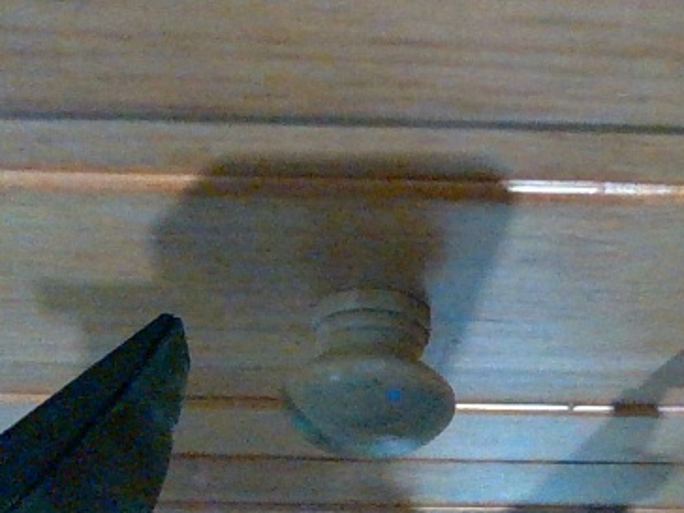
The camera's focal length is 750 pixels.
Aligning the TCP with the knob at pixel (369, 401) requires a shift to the left.
